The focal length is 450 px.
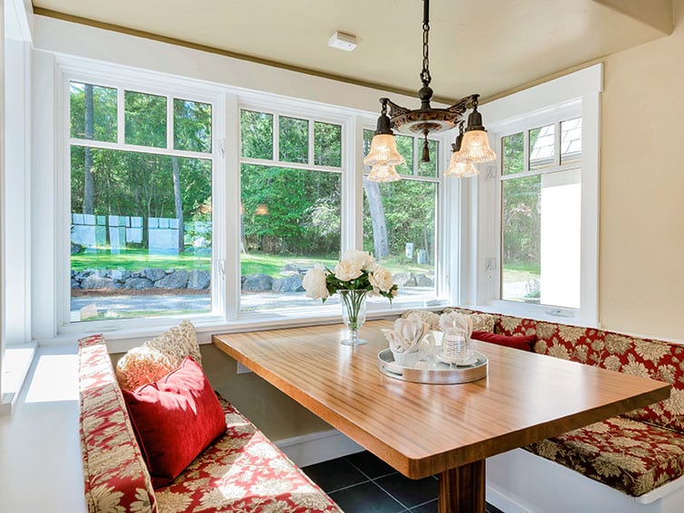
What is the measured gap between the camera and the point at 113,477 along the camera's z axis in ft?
2.75

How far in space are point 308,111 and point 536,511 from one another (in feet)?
8.51

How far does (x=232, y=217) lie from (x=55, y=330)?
3.46 feet

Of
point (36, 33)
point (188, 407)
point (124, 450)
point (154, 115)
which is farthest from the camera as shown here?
point (154, 115)

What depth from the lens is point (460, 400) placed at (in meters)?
1.42

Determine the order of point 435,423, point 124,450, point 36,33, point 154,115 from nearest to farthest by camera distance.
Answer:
point 124,450
point 435,423
point 36,33
point 154,115

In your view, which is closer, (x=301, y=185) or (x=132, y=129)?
(x=132, y=129)

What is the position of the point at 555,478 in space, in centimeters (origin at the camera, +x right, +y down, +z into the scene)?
(96, 99, 201)

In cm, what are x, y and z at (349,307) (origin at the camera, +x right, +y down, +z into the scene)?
(4, 25, 221)

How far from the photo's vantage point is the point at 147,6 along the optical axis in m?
2.18

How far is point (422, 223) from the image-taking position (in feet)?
11.5

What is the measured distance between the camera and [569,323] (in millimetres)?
2813

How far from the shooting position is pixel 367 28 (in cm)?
233

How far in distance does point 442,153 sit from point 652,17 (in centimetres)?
161

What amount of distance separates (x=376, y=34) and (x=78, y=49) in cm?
149

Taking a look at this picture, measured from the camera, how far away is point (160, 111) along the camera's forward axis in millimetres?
2589

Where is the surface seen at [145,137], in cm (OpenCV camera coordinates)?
(-108, -66, 254)

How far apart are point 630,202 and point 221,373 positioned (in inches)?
98.7

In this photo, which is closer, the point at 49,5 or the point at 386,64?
the point at 49,5

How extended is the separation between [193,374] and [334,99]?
76.0 inches

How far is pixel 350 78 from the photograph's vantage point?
3.07 metres

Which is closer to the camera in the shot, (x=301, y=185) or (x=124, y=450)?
(x=124, y=450)

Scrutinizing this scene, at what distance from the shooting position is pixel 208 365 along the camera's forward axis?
8.57 ft
